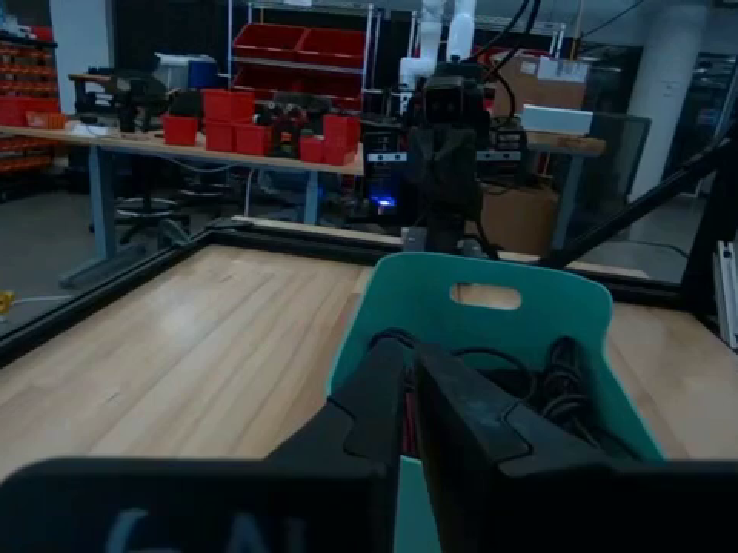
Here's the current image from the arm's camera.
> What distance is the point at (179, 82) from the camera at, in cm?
347.6 cm, roughly.
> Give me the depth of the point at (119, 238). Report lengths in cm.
Its depth is about 323.7 cm.
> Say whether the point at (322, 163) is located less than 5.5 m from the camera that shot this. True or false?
True
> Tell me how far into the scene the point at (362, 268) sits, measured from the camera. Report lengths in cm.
74.8 cm from the camera.
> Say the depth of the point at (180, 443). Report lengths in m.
0.343 m.
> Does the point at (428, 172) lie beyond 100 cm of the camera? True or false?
False
